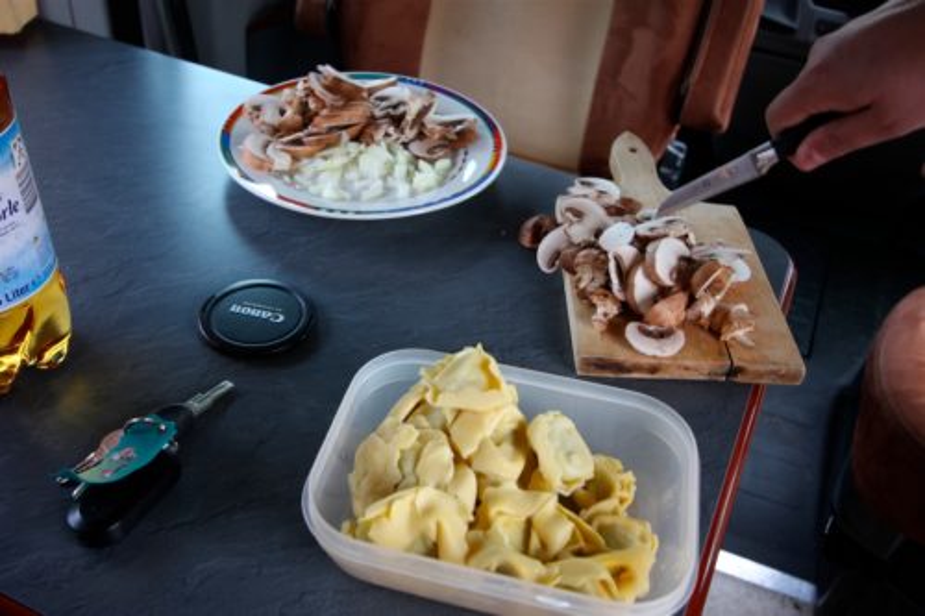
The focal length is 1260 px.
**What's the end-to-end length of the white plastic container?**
About 21.5 centimeters.

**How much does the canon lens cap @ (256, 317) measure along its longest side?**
About 7.3 centimeters.

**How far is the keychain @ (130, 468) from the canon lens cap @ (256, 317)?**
About 16.0 centimeters.

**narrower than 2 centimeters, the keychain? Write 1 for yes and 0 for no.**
0

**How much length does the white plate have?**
About 20.5 centimeters.

